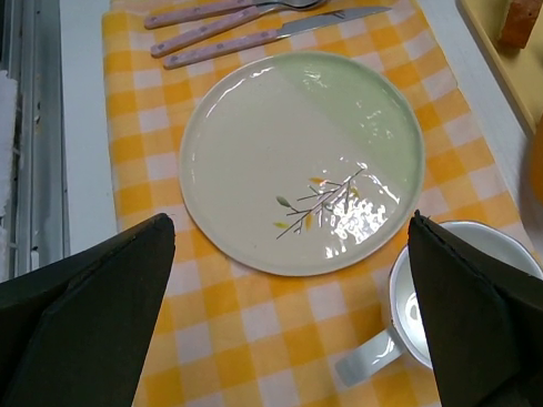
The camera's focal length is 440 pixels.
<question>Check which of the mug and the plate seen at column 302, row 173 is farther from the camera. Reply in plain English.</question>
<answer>In this photo, of the mug and the plate seen at column 302, row 173, the more distant one is the plate.</answer>
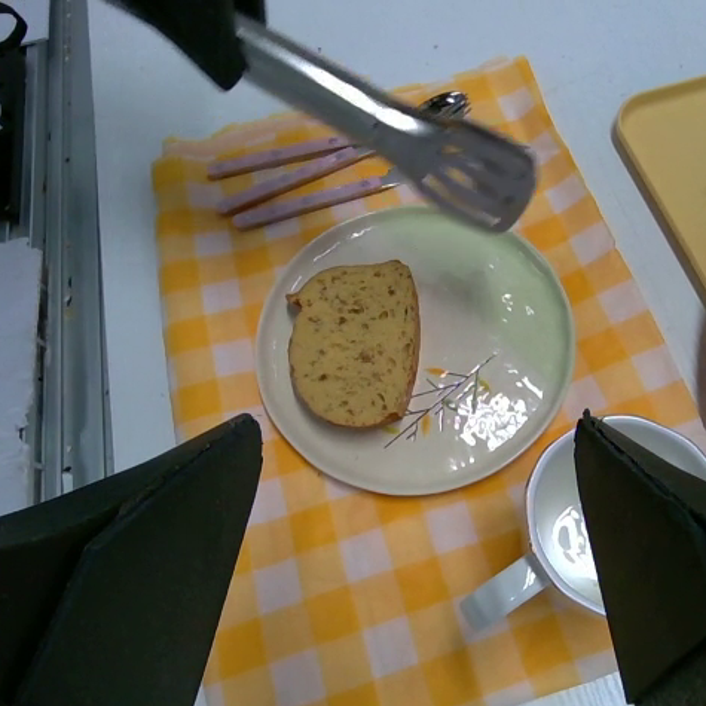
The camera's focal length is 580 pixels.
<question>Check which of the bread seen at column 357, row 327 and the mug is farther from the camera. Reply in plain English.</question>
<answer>In this photo, of the bread seen at column 357, row 327 and the mug, the more distant one is the bread.</answer>
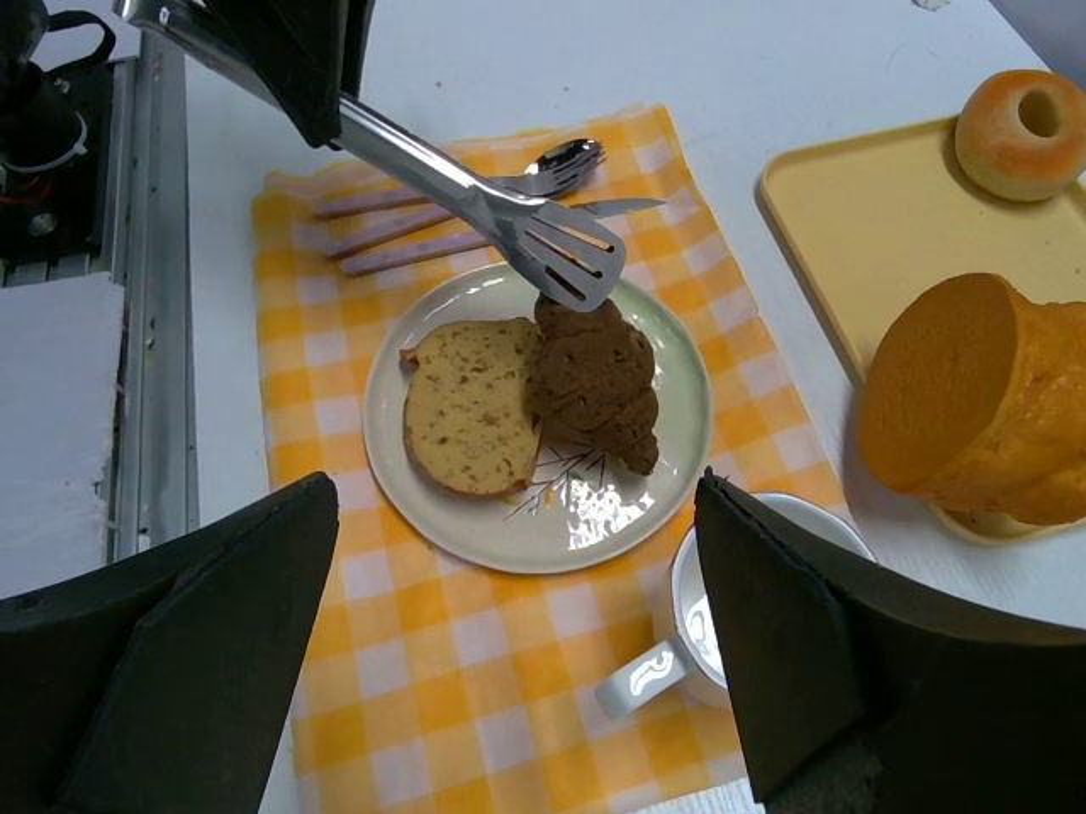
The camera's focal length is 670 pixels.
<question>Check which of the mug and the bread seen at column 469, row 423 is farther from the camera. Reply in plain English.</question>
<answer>In this photo, of the mug and the bread seen at column 469, row 423, the more distant one is the bread.</answer>
